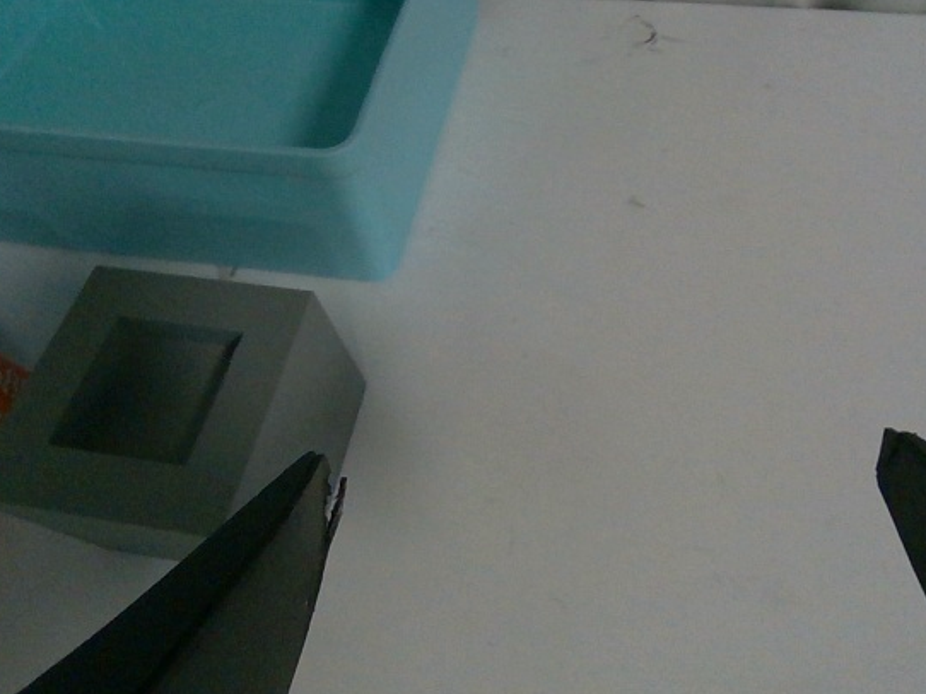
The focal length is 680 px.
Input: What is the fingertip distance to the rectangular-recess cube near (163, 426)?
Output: 18.7 cm
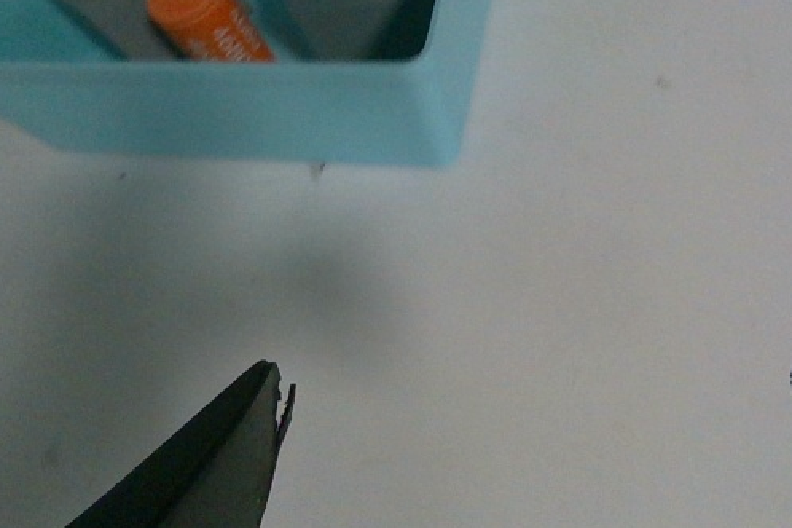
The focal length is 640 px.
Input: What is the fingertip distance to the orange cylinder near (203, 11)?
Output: 33.5 cm
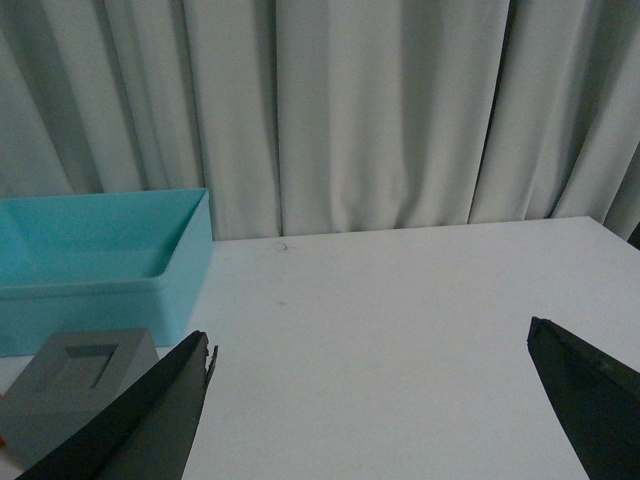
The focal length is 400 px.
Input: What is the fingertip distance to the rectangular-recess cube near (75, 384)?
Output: 32.5 cm
